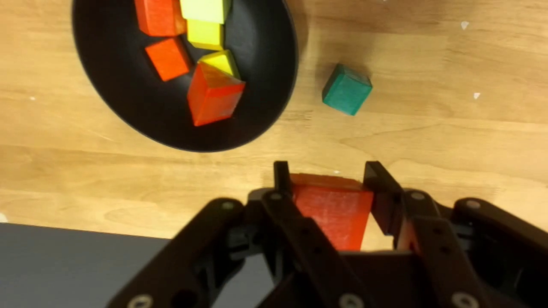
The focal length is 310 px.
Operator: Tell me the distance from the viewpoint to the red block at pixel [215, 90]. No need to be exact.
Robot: Its depth is about 0.26 meters.
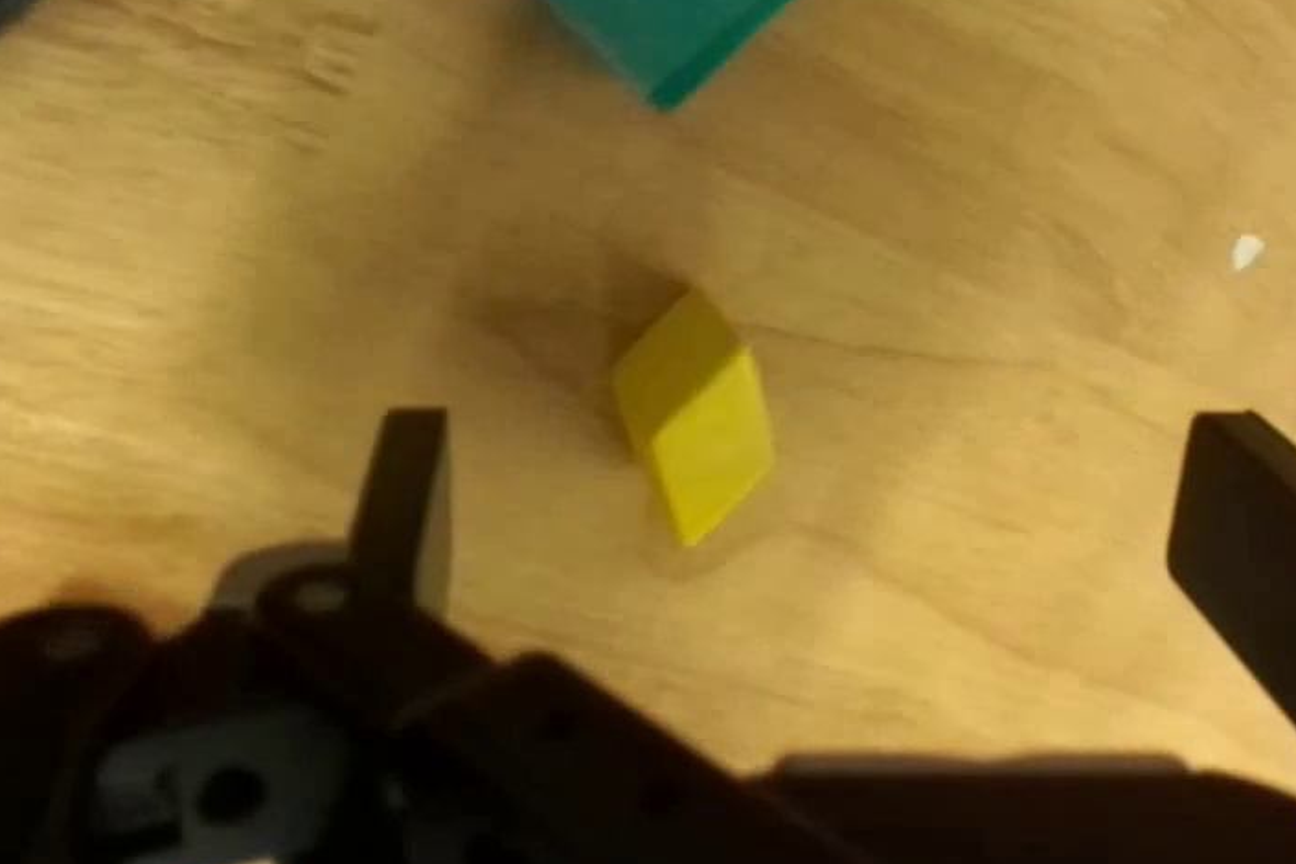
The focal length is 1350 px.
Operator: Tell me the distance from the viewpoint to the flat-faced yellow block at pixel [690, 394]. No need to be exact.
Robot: Its depth is about 0.21 meters.
